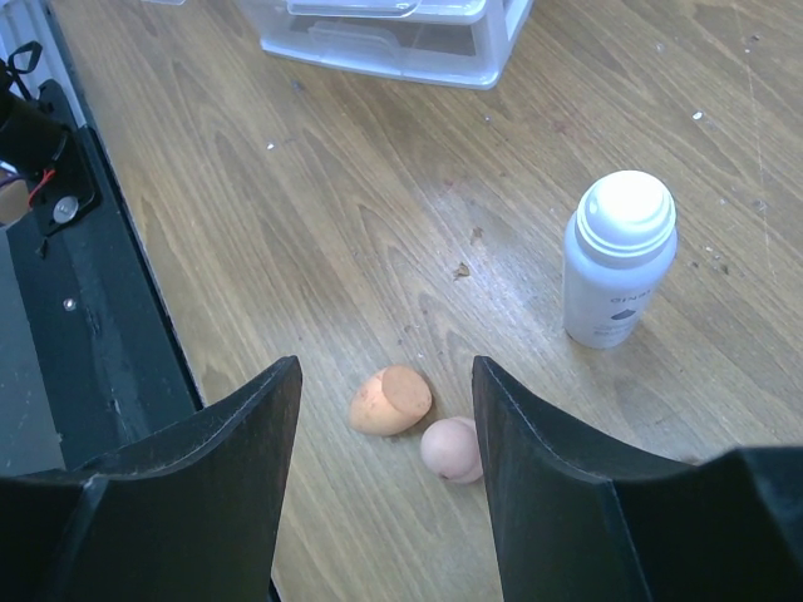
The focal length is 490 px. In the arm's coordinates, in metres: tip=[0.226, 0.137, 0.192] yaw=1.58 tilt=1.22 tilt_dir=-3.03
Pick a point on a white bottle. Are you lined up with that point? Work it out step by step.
White bottle: at (620, 243)
Going straight down, the gripper lands at: (474, 422)
Gap right in the image: about 0.076 m
Gap up in the image: about 0.046 m
Image right, in the arm's axes = (cos(yaw), sin(yaw)) = (cos(1.58), sin(1.58)) = (-0.009, 1.000)
Image up, in the arm's axes = (-sin(yaw), cos(yaw)) = (-1.000, -0.009)
Move = gap right * image right + gap up * image up = 0.076 * (-0.009, 1.000) + 0.046 * (-1.000, -0.009) = (-0.047, 0.076) m
New position = tip + move = (0.226, 0.137) + (-0.047, 0.076) = (0.179, 0.213) m
Length of the move = sqrt((-0.047)^2 + 0.076^2) = 0.089 m
Lined up (within 0.02 m)? 0.089 >= 0.02, so no
